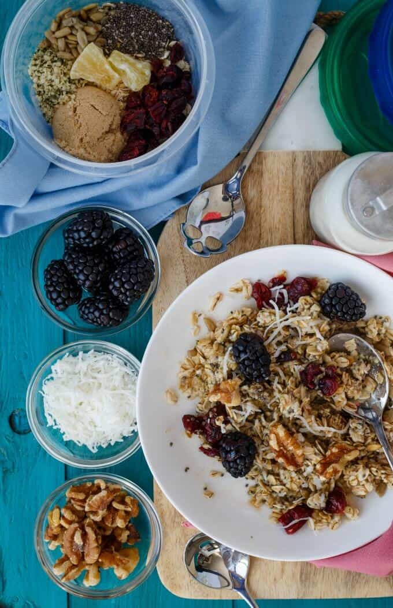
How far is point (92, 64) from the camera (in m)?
0.438
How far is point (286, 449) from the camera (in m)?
0.438
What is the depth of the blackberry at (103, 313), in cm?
44.5
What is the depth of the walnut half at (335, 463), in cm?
44.2
